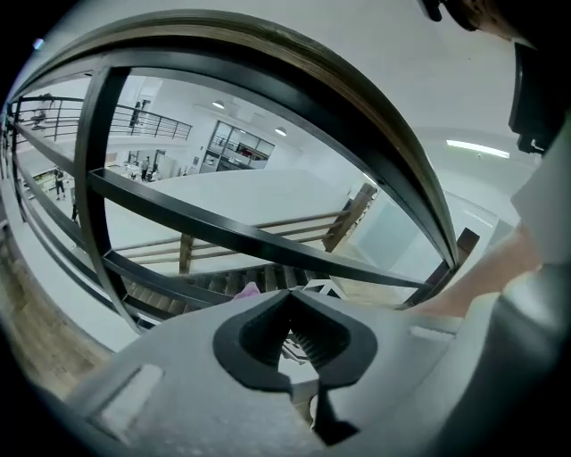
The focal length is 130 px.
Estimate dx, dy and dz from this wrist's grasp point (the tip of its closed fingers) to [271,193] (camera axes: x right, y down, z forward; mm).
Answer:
(-208, -447, 1537)

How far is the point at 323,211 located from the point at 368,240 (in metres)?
2.374

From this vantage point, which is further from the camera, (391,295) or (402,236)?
(402,236)

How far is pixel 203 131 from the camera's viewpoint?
531.9 centimetres

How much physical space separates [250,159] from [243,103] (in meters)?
2.933

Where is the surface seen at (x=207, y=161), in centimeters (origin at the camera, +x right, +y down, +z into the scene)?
(-432.2, -343.7, 625.1)

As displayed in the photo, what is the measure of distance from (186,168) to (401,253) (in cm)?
935.6

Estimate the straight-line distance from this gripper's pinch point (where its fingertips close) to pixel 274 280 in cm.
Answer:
175.2

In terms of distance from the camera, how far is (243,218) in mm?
1712

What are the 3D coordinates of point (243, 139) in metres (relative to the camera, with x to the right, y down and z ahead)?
(-2.317, -4.432, 6.152)

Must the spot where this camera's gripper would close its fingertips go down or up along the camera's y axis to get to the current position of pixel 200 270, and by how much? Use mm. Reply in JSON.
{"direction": "down", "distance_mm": 679}

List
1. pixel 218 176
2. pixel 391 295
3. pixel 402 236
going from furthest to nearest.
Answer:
pixel 402 236, pixel 391 295, pixel 218 176

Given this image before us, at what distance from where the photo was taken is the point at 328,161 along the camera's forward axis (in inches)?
135.01

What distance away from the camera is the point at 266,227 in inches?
68.95

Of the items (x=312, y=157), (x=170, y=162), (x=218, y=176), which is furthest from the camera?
(x=170, y=162)

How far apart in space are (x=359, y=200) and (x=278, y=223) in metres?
1.160

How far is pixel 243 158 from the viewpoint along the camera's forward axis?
658.7 cm

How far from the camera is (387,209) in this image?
309.5 centimetres

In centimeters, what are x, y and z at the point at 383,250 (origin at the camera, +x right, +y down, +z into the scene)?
(235.1, 63.2, 289.5)

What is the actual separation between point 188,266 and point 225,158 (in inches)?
255.12

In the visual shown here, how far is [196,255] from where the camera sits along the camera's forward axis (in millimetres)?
1802

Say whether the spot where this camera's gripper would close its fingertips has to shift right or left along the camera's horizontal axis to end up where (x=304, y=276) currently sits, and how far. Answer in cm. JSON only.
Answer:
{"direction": "right", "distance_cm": 21.2}

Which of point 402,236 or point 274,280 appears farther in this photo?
point 402,236

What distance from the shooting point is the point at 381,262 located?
2.827m

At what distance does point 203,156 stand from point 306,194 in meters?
6.966

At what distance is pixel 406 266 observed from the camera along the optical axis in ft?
7.349

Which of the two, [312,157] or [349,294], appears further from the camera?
[312,157]
